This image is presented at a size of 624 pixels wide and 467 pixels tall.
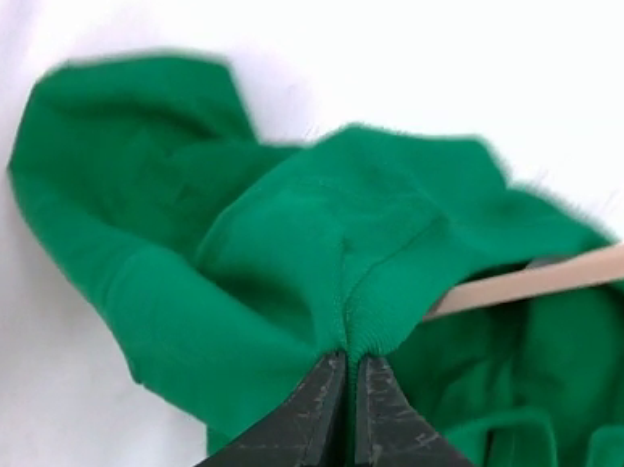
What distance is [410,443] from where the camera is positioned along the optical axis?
85 millimetres

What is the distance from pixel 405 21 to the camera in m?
0.323

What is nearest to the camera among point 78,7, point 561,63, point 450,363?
point 450,363

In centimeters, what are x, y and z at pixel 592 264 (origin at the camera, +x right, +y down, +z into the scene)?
(7.7, 0.8, 16.6)

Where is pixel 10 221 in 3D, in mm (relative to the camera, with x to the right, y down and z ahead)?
(-153, -5, 340)

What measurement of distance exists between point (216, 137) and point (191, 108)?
0.70 inches

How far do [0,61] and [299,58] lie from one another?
15.3 centimetres

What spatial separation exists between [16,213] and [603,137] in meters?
0.300

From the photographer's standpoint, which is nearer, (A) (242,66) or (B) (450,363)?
(B) (450,363)

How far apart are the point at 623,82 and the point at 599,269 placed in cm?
18.4

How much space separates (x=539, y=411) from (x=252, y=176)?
170 millimetres

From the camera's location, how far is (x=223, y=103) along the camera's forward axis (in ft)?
1.045

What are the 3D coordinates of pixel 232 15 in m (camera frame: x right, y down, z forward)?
(-0.039, -0.109, 0.334)

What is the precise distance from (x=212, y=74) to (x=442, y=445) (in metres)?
0.269

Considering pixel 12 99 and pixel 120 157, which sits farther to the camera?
pixel 12 99

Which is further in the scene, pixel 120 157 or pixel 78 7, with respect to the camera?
pixel 78 7

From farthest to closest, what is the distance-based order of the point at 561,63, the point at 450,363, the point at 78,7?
the point at 78,7, the point at 561,63, the point at 450,363

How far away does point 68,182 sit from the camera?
0.316 m

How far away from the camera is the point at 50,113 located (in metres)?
0.320

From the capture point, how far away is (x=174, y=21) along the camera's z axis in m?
0.337

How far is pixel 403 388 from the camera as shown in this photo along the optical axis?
0.279 m

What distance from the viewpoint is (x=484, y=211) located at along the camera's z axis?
23.8 centimetres

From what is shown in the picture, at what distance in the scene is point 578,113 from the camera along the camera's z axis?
31.0cm
